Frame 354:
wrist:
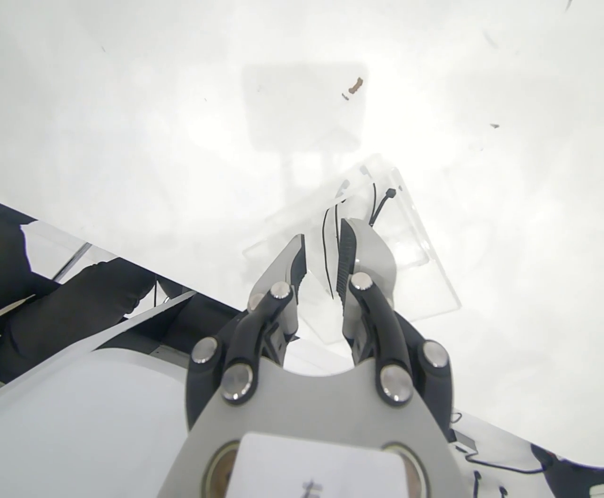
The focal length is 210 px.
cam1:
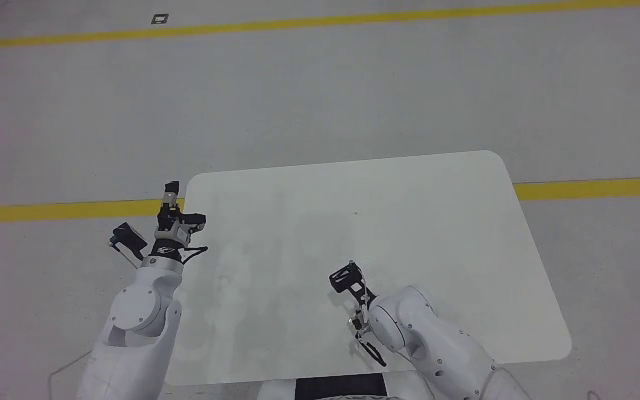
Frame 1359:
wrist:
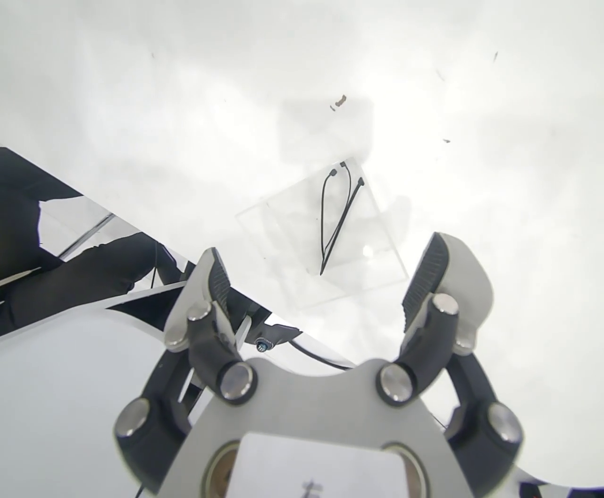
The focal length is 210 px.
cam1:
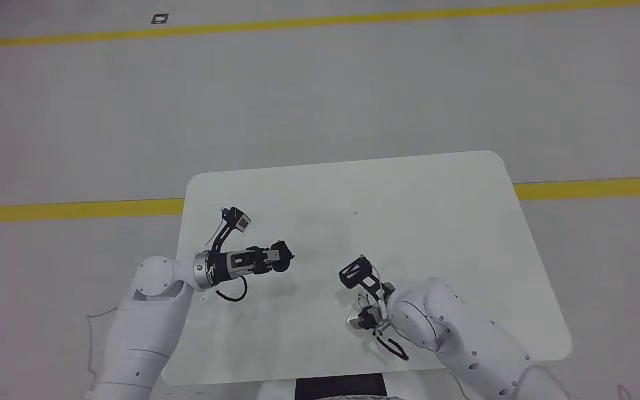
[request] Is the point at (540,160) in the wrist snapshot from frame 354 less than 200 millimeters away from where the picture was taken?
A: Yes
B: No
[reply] A: Yes
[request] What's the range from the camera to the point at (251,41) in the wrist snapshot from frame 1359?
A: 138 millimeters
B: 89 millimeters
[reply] A: 138 millimeters
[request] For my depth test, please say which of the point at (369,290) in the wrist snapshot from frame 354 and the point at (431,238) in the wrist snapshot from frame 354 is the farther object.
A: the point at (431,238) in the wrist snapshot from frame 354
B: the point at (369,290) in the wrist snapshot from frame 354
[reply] A: the point at (431,238) in the wrist snapshot from frame 354
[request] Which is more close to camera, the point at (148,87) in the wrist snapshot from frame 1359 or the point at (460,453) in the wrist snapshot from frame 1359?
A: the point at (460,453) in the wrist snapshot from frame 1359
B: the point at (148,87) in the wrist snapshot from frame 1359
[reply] A: the point at (460,453) in the wrist snapshot from frame 1359
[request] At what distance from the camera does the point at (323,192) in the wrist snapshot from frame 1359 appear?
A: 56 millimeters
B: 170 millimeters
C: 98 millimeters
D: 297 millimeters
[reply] B: 170 millimeters
